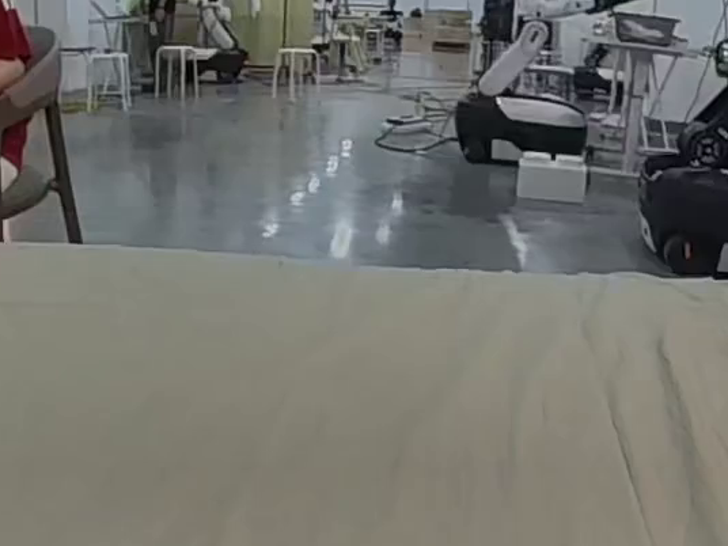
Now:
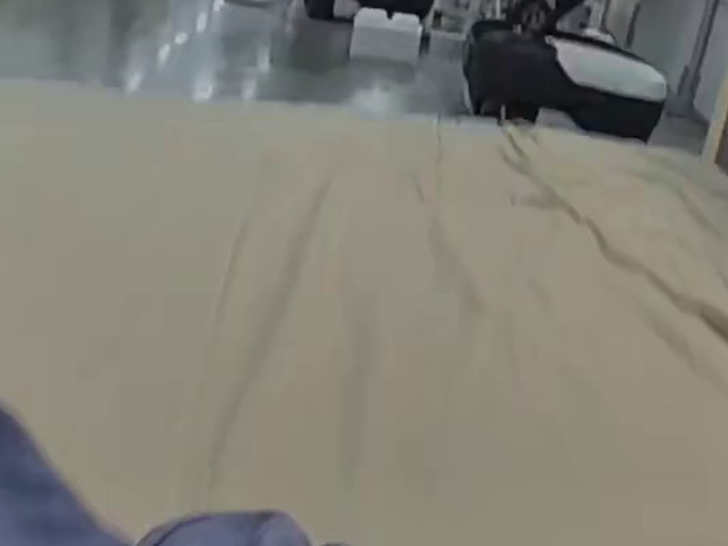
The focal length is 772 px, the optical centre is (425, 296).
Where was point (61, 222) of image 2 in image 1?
[424, 430]
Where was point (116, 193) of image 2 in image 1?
[461, 392]
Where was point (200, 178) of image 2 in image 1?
[536, 369]
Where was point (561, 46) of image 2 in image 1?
out of view
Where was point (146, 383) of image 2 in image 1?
out of view
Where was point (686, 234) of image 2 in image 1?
out of view
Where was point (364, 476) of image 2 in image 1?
out of view
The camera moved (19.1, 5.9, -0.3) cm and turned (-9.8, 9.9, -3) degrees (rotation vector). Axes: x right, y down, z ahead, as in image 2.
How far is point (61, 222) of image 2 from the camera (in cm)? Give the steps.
In image 1: (424, 430)
Lens distortion: too large to triangulate
Estimated depth ≈ 58.0 cm
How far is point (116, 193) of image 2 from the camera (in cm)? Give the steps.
In image 1: (461, 392)
Lens distortion: too large to triangulate
Estimated depth ≈ 64.3 cm
